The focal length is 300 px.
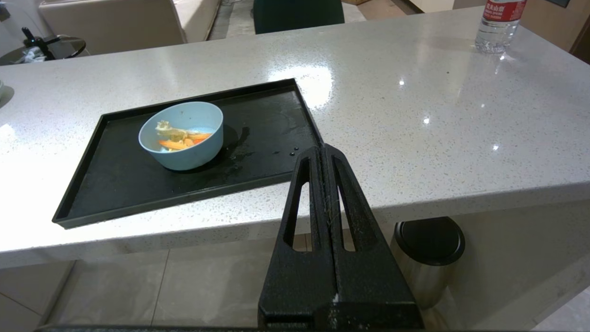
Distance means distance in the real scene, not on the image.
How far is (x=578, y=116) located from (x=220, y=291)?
1176mm

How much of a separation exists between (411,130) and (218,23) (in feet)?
10.763

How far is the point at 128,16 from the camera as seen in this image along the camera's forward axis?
207.1cm

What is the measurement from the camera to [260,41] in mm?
732

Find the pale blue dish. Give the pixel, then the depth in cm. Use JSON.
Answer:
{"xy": [182, 135], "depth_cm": 45.9}

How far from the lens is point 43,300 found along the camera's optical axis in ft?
3.741

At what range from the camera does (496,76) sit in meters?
0.558

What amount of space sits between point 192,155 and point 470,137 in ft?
1.303

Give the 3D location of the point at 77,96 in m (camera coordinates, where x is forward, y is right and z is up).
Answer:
(0.597, -0.424, 0.135)

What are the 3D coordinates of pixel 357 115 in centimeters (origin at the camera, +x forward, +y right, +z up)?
(49.8, 10.2, 8.2)

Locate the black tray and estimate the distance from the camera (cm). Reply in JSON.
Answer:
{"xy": [111, 195], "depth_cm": 40.8}

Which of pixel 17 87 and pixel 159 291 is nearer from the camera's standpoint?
pixel 17 87

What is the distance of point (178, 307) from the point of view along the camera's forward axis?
1159 mm

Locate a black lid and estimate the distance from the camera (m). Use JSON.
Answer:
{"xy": [429, 252], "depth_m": 0.902}

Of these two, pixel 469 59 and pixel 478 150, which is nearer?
pixel 478 150

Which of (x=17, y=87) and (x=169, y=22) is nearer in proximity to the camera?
(x=17, y=87)

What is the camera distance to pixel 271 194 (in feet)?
1.287

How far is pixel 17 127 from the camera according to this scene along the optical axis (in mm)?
533

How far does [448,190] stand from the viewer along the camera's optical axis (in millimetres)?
381

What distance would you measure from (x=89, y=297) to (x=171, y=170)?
1.144 meters
